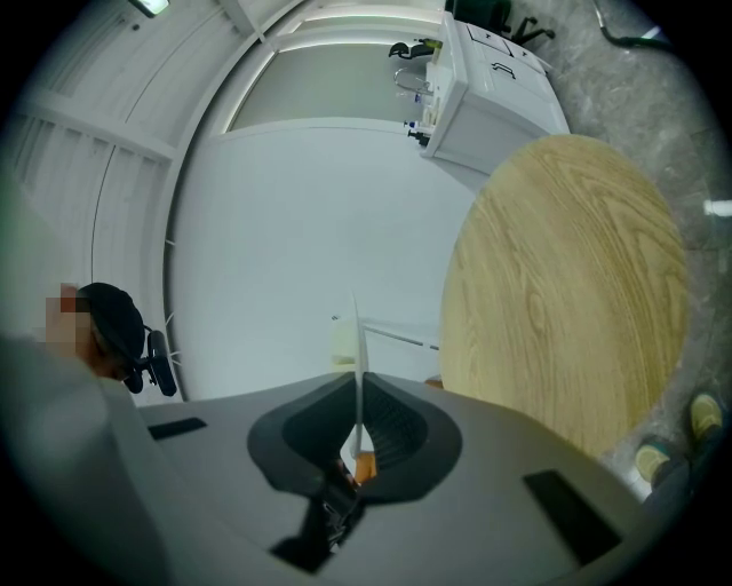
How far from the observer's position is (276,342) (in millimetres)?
914

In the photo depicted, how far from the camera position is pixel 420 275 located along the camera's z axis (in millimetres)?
856

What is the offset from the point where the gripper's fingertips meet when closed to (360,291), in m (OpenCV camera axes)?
(-0.027, -0.045, 0.764)

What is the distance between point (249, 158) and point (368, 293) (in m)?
1.10

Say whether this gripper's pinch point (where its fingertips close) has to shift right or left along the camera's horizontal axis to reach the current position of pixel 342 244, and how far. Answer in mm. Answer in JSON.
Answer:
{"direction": "left", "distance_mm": 118}

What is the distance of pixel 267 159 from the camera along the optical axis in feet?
2.59

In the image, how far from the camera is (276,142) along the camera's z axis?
2.544ft

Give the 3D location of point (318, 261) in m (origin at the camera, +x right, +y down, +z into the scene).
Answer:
(-0.249, -0.143, 0.857)

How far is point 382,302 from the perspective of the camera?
0.87 metres

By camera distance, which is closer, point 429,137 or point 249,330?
point 429,137

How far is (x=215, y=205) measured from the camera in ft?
2.71

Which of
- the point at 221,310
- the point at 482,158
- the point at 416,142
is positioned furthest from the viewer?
the point at 221,310

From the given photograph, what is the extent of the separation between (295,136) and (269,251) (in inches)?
27.31

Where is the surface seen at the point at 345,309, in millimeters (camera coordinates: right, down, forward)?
(-111, 103, 881)

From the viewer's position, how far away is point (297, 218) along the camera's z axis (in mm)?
832

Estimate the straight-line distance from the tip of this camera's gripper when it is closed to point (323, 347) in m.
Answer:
0.88

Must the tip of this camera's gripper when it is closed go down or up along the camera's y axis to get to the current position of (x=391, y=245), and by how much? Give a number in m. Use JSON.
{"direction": "up", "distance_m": 0.272}

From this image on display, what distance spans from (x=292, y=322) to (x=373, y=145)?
1.05 metres

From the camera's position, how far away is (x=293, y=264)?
0.86 m

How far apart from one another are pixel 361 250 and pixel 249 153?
3.110 ft

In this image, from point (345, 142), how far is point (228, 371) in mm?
1635

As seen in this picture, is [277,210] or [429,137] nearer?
[429,137]

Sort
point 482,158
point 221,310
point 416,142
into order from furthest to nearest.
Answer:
point 221,310
point 416,142
point 482,158

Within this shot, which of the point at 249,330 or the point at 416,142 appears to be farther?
the point at 249,330

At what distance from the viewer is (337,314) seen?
885mm

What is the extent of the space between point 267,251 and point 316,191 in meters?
0.41

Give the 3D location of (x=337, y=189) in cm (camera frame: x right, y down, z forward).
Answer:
(-15.1, -51.3, 81.1)
